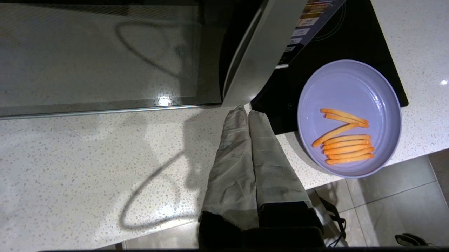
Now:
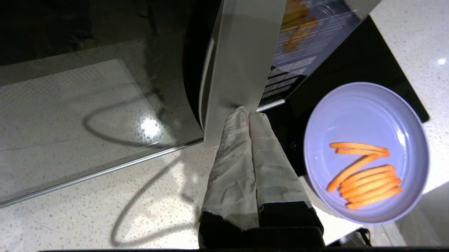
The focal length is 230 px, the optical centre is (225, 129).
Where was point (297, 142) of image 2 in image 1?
[293, 103]
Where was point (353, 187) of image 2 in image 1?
[334, 147]
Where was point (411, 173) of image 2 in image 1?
[384, 143]
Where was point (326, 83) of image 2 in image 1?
[325, 60]
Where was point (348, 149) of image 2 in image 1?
[334, 115]
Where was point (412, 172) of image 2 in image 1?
[385, 143]
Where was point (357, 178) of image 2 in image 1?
[338, 140]
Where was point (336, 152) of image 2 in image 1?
[324, 116]
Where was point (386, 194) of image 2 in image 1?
[360, 157]
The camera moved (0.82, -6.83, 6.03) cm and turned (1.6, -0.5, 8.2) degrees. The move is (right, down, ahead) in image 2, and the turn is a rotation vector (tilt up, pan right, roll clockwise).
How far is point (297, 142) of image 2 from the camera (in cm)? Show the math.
Same point in image 1: (293, 103)
Lens distortion: small
Corrected for the turn = (293, 103) rotated by (-1.6, 0.5, -8.2) degrees = (291, 100)
Parallax in y = 100 - 142 = -42 px
Pixels from centre = 100 - 129 = -29 px
Depth = (focal length × move down - pixels from centre × move ahead) / parallax = (230 × (-6.83) - (-29) × 6.03) / (-42) = (-1570.9 - (-174.87)) / (-42) = -1396.03 / (-42) = 33.2 cm
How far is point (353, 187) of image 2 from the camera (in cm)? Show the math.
Same point in image 1: (334, 147)
Lens distortion: small
Corrected for the turn = (334, 147) rotated by (-1.6, 0.5, -8.2) degrees = (339, 138)
Parallax in y = 138 - 187 = -49 px
Pixels from centre = 138 - 129 = 9 px
Depth = (focal length × move down - pixels from centre × move ahead) / parallax = (230 × (-6.83) - 9 × 6.03) / (-49) = (-1570.9 - 54.27) / (-49) = -1625.17 / (-49) = 33.2 cm
